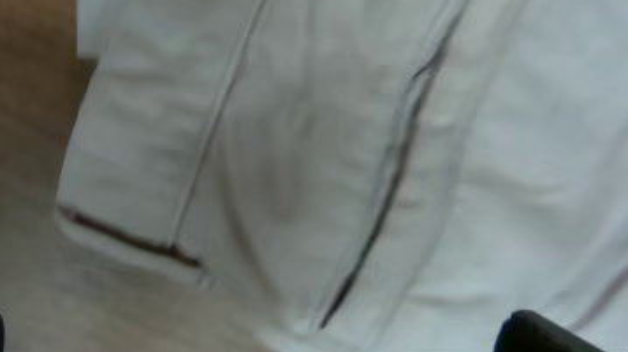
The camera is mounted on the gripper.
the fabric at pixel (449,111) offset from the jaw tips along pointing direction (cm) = 12.7
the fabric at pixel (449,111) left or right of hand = right
